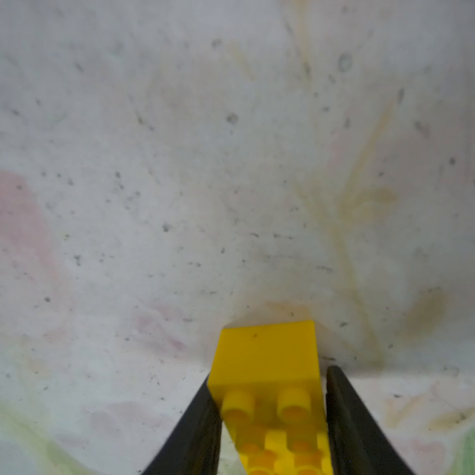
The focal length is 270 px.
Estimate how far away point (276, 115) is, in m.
0.061
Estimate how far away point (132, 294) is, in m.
0.087
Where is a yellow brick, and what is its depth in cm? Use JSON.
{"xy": [267, 353], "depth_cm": 8.1}
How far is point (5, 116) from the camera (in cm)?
6.4
